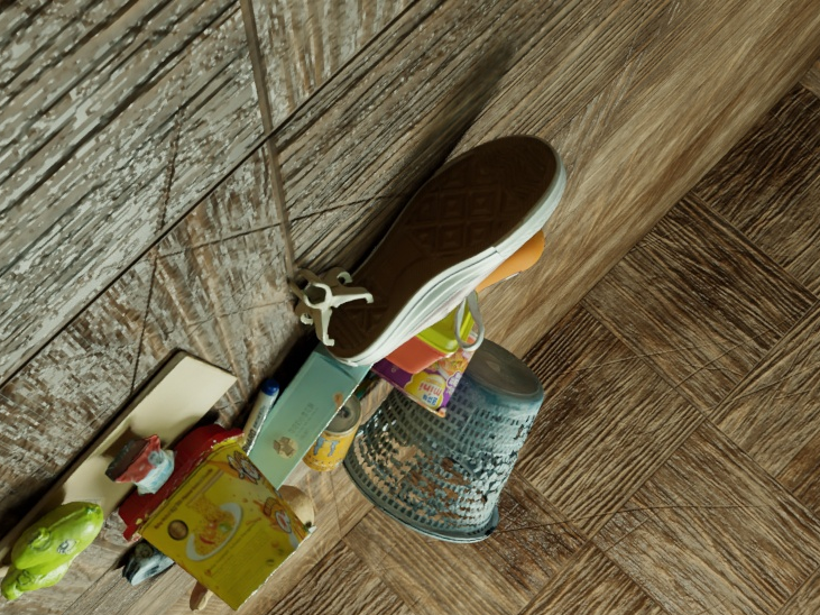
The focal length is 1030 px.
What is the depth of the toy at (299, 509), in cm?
128.2
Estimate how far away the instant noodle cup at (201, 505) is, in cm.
84.2
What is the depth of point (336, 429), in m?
1.135
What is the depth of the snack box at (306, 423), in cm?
95.0
